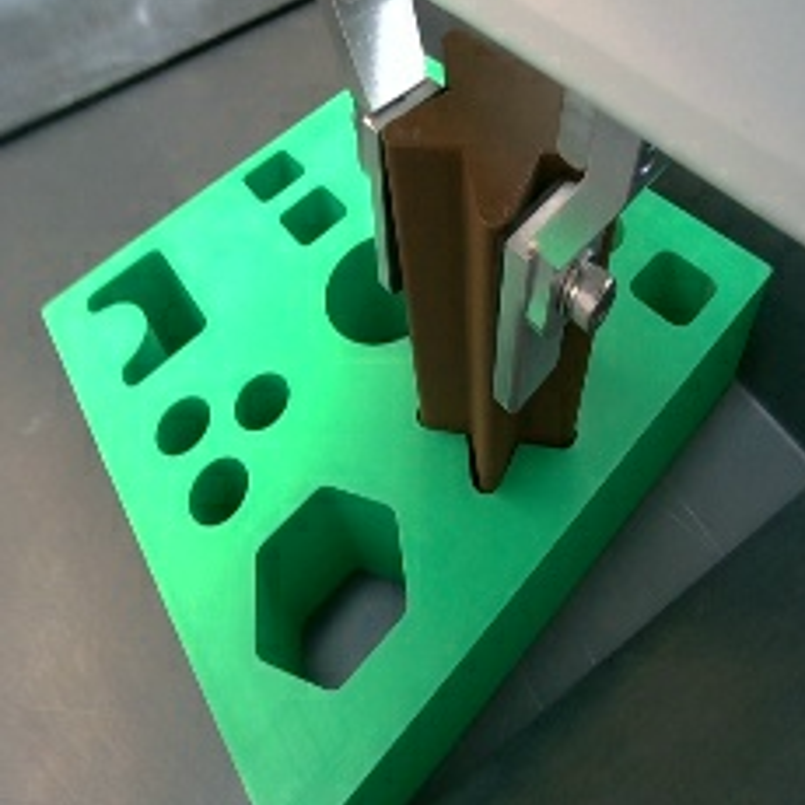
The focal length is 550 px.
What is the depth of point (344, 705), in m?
0.157
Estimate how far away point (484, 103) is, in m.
0.130
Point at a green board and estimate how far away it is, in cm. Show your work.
Location: (239, 372)
Opposite edges: (120, 254), (561, 593)
Size in the image = √((561 - 120)² + (593 - 254)²) = 556 px
True size ≈ 22.9 cm
Depth = focal length · true size / size in the image = 550 · 22.9 / 556 = 22.7 cm
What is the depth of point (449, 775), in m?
0.191
